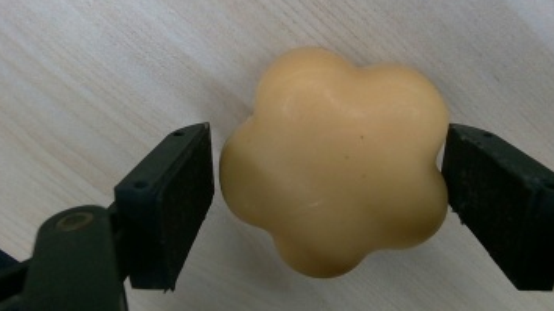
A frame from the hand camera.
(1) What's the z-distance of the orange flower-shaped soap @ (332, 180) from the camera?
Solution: About 3.4 in.
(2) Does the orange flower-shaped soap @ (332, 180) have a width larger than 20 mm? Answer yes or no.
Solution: Yes
